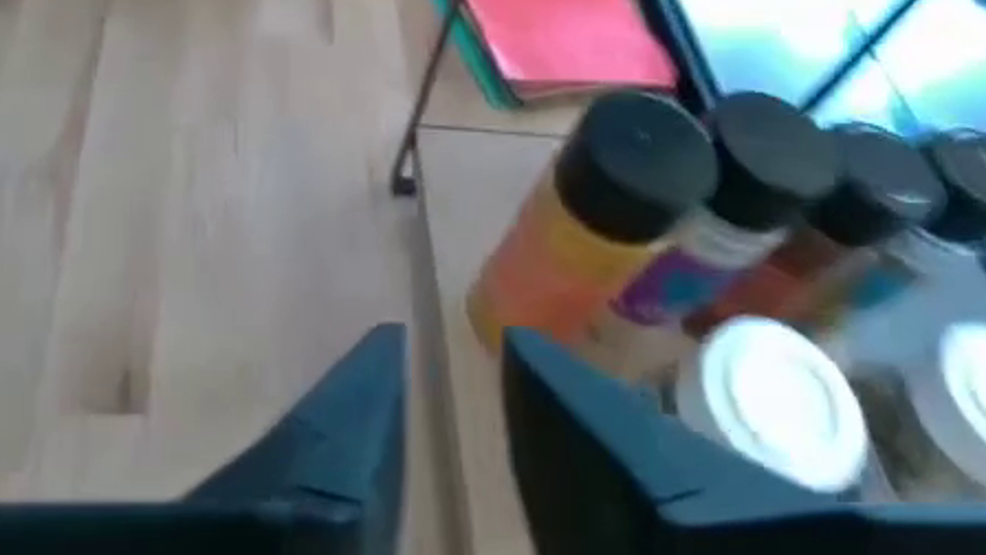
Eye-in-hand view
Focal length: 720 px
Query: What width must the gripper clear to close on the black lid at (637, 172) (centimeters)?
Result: 4.8 centimeters
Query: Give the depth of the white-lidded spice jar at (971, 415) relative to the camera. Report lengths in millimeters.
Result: 187 millimeters
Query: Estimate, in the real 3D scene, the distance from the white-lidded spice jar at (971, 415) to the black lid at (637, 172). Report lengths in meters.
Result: 0.107 meters
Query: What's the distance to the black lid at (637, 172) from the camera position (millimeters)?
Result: 205 millimeters
